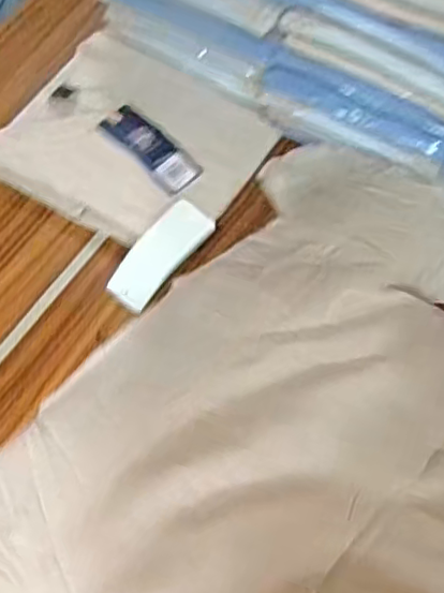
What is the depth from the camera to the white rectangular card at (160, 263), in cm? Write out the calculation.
Opposite edges: (199, 208), (117, 300)
Real size across the view ≈ 12.2 cm
Apparent size = sqrt((199 - 117)^2 + (300 - 208)^2) = 123 px
Focal length ≈ 680 px
Depth = focal length * real size / apparent size = 680 * 12.2 / 123 = 67.4 cm
